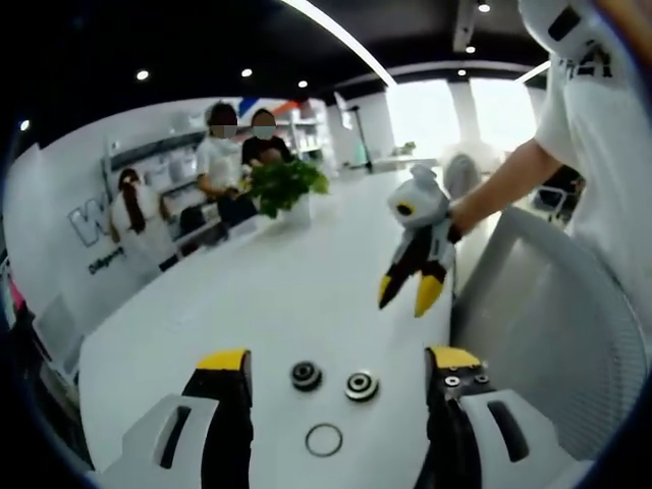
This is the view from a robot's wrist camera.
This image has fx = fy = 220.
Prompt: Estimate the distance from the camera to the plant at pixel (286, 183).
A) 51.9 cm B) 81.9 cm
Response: B

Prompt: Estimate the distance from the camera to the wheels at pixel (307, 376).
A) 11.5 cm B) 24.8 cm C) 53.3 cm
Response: B

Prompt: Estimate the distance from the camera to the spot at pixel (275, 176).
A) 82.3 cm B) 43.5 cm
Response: A

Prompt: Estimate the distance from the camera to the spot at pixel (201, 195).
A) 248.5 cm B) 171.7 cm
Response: A

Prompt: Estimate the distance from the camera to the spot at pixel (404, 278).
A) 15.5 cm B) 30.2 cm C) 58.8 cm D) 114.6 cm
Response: B

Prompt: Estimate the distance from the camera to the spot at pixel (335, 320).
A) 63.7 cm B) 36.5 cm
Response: B

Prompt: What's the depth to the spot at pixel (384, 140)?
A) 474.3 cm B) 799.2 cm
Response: A

